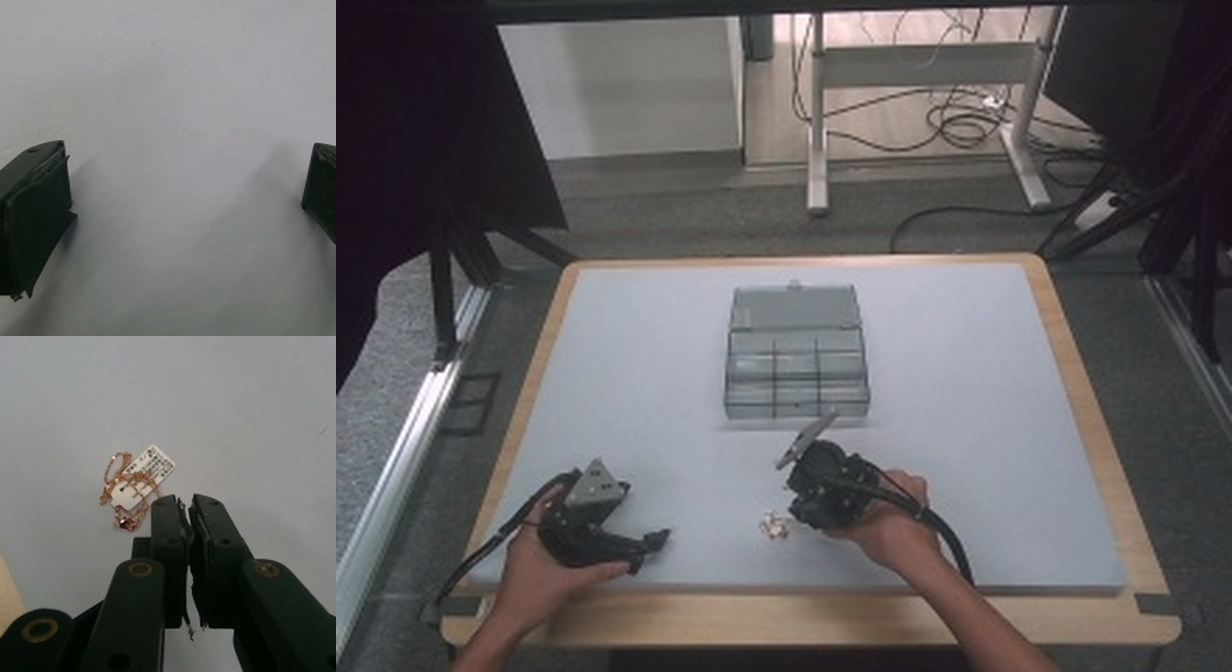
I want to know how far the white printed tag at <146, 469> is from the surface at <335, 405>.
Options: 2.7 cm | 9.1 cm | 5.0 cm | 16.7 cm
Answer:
9.1 cm
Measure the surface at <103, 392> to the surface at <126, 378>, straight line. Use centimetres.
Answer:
1.3 cm.
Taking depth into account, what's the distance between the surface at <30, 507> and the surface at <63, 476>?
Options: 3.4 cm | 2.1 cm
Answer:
2.1 cm
